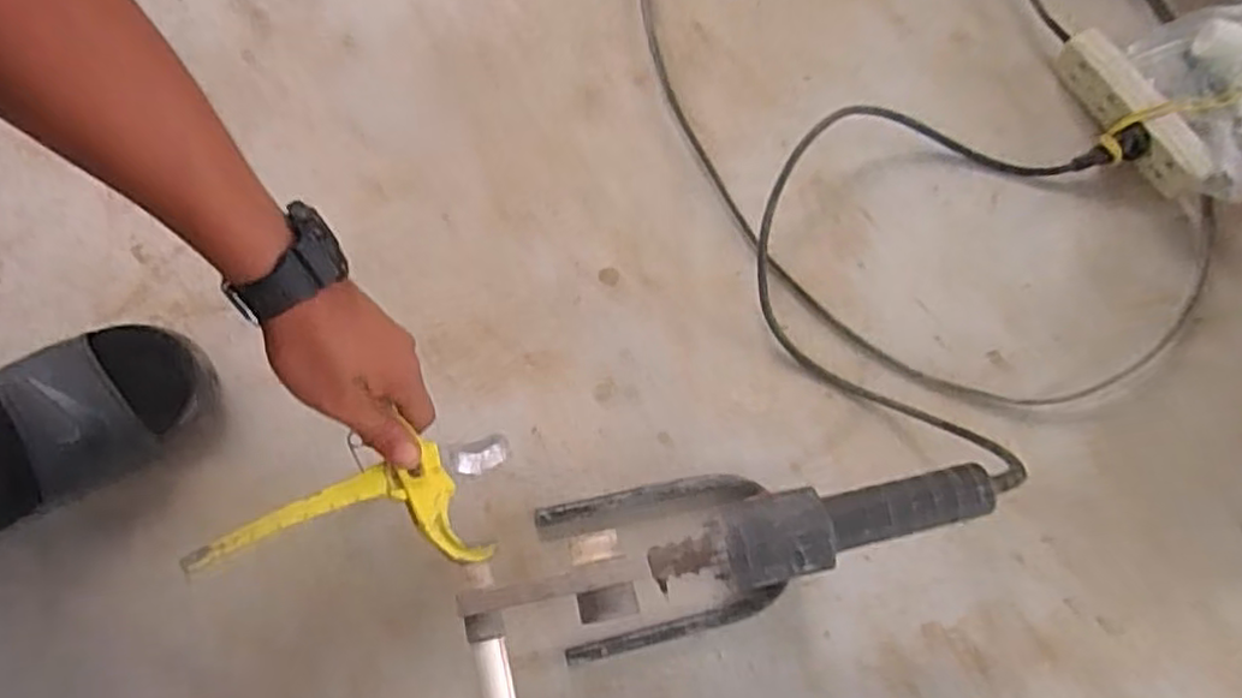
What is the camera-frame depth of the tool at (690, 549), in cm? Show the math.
Edges: (461, 607), (998, 490)
True size across the line of sight ≈ 35.2 cm
Apparent size = √((998 − 461)² + (607 − 490)²) = 550 px
Focal length ≈ 790 px
Distance from the camera = focal length × true size / apparent size = 790 × 35.2 / 550 = 50.6 cm
